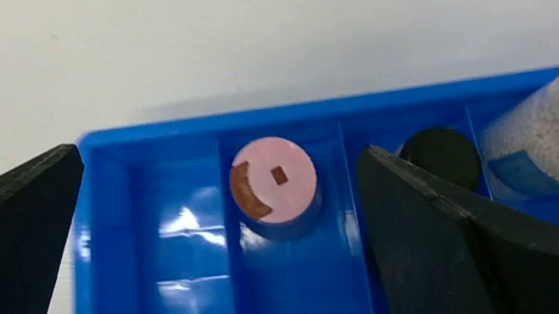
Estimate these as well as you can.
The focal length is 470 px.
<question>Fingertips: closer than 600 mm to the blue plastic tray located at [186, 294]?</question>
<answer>yes</answer>
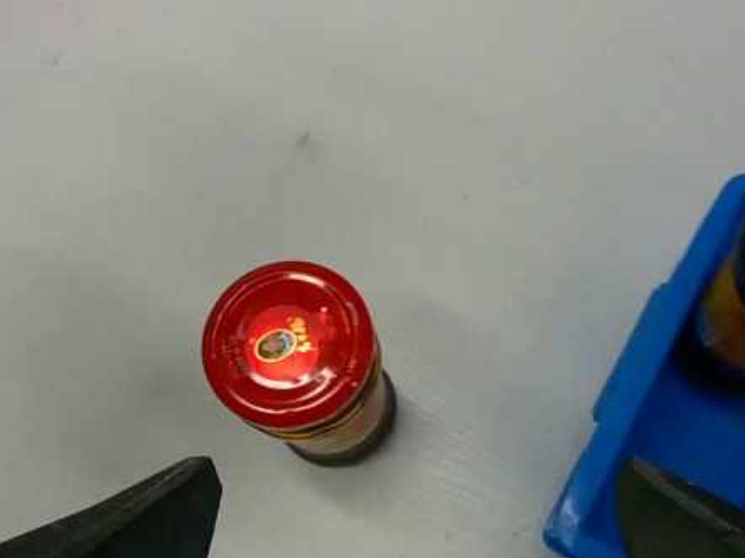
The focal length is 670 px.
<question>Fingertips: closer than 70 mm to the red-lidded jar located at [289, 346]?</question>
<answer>no</answer>
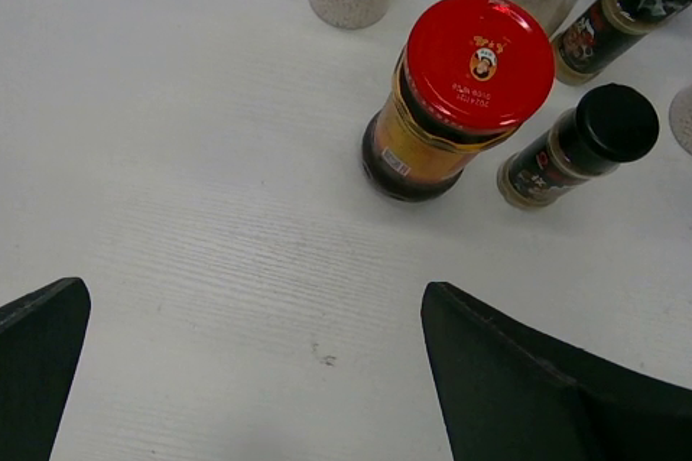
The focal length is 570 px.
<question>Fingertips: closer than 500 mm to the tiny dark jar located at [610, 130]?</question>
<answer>yes</answer>
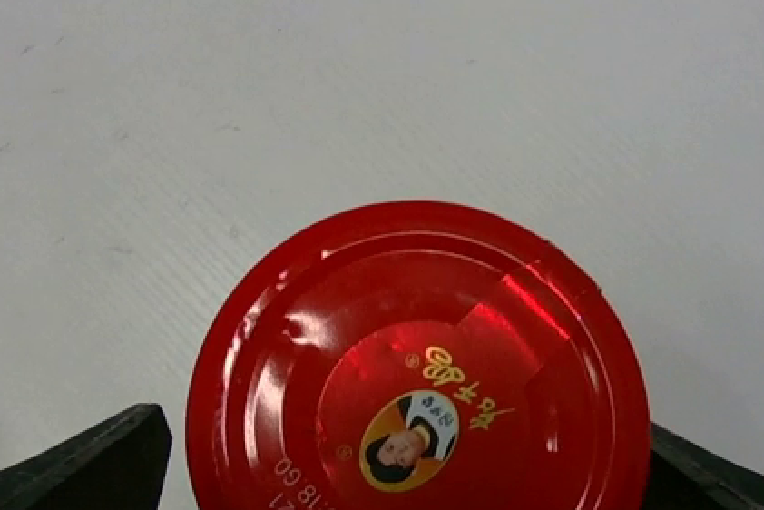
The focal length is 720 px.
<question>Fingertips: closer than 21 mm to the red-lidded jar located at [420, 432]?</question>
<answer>no</answer>
